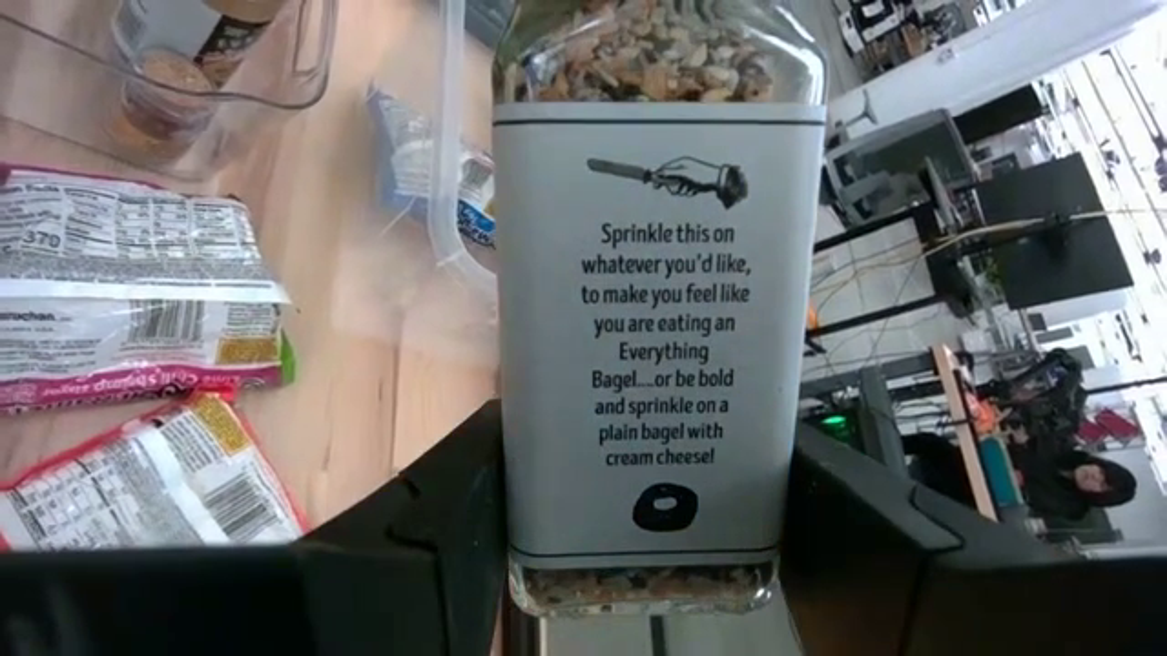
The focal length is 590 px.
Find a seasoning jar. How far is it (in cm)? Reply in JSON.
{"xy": [662, 93], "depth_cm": 7.1}
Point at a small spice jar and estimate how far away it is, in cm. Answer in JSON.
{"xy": [159, 121], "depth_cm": 28.8}
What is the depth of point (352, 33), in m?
0.47
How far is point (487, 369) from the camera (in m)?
0.48
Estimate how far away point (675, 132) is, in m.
0.07
